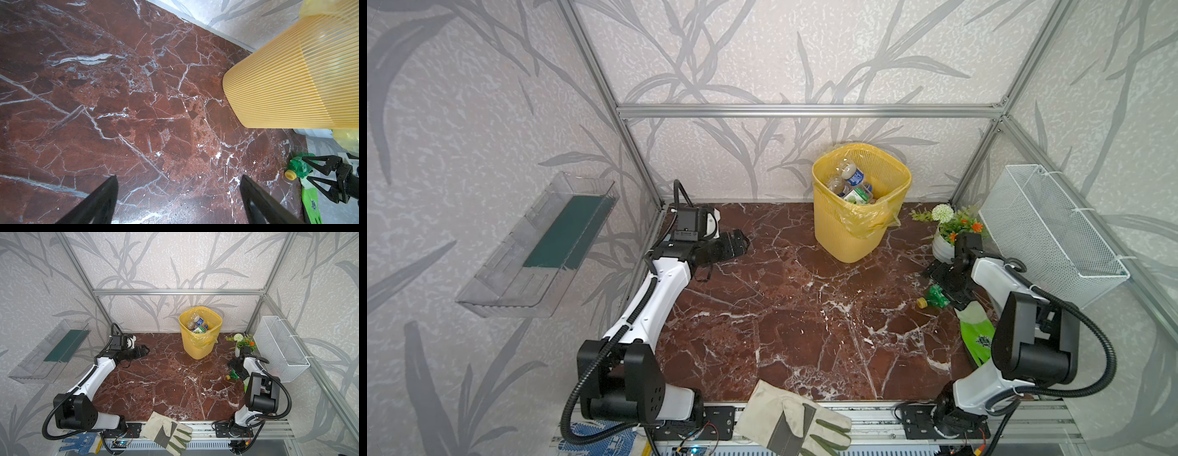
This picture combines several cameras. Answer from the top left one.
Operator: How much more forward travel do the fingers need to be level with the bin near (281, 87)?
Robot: Approximately 19.3 cm
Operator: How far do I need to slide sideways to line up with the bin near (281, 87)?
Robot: 21.9 cm to the right
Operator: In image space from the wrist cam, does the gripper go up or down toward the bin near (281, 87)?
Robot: Up
